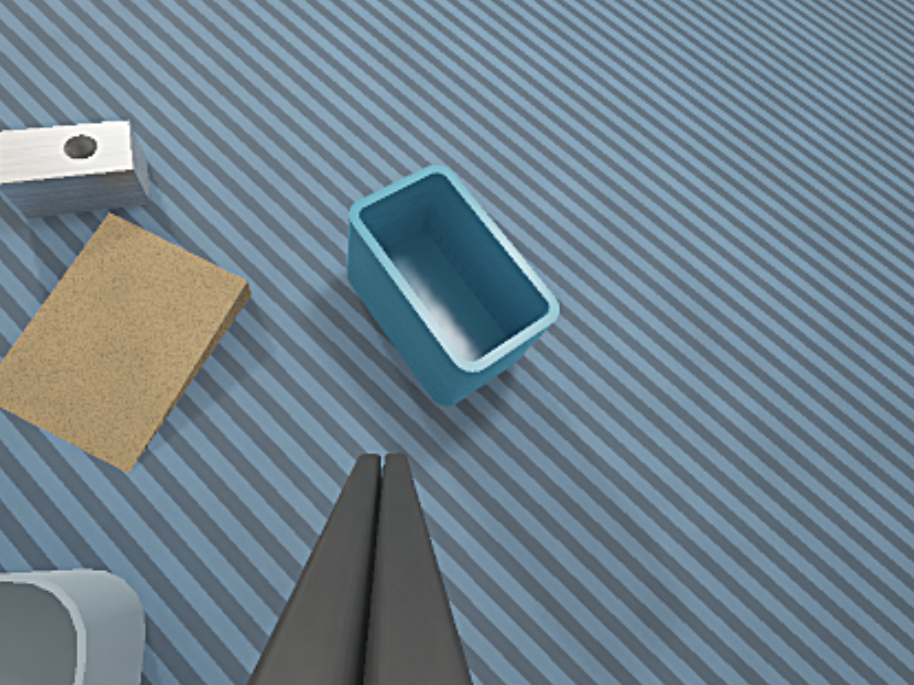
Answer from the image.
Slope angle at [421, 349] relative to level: 90°
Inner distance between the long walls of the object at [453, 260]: 53 millimetres
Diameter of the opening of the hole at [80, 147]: 17 millimetres
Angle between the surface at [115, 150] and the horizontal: 0°
